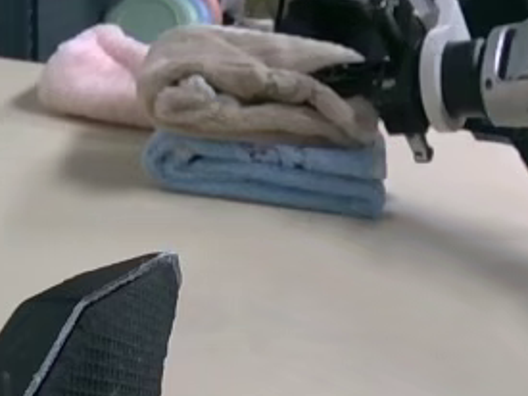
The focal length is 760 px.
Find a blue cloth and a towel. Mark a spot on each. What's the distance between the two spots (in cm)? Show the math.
Blue cloth: at (319, 179), depth ~ 47.6 cm
Towel: at (212, 83), depth ~ 46.4 cm
Offset across the image ~ 8.8 cm
Depth offset = 47.6 - 46.4 = 1.2 cm
Total distance = sqrt(offset across the image**2 + depth offset**2) = sqrt(8.8**2 + 1.2**2) = 8.9 cm
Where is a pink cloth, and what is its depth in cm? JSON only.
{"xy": [89, 74], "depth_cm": 58.1}
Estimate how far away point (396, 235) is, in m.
0.46
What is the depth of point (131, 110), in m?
0.57
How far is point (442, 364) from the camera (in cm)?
32.9
